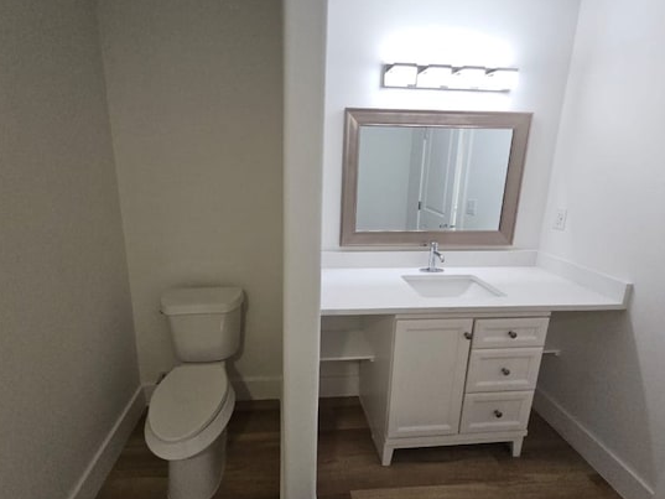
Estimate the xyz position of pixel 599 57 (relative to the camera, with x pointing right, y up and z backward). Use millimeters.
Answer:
(1293, 941, -1670)

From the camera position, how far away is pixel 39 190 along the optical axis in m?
1.10

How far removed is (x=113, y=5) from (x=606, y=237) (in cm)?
255

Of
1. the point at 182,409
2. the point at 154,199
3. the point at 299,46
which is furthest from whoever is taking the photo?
the point at 154,199

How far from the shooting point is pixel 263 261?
185 centimetres

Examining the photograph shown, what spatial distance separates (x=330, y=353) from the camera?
1.83 m

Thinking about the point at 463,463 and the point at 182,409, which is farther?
the point at 463,463

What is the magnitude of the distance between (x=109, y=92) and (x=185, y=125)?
373 millimetres

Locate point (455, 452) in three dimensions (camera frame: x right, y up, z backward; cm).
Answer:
(63, -105, -184)

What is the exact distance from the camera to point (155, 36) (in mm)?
1458

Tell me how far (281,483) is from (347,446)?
0.49 metres

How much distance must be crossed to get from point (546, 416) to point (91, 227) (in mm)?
2640

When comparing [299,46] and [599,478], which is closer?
[299,46]

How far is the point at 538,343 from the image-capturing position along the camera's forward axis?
1.63 metres

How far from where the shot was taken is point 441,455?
182 cm

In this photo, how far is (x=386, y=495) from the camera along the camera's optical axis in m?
1.59

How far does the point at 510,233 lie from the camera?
80.9 inches

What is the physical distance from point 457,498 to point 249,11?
2441mm

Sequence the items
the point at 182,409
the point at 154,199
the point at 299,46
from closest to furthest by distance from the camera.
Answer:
the point at 299,46
the point at 182,409
the point at 154,199

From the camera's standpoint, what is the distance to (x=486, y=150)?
192 centimetres

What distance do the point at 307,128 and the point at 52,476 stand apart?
1556 millimetres

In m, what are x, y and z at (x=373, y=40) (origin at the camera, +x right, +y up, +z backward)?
(0.20, 1.08, -1.67)

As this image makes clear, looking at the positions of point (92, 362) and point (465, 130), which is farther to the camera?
point (465, 130)
